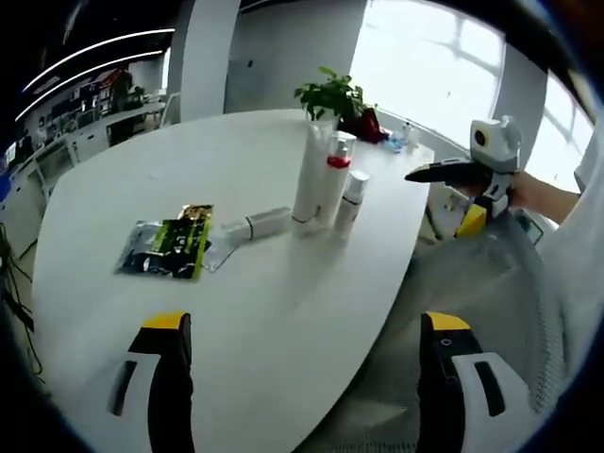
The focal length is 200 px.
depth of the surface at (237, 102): 290.3 cm
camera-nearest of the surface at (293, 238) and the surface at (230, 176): the surface at (293, 238)
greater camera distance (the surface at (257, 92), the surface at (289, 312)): the surface at (257, 92)
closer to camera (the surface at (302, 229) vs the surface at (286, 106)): the surface at (302, 229)
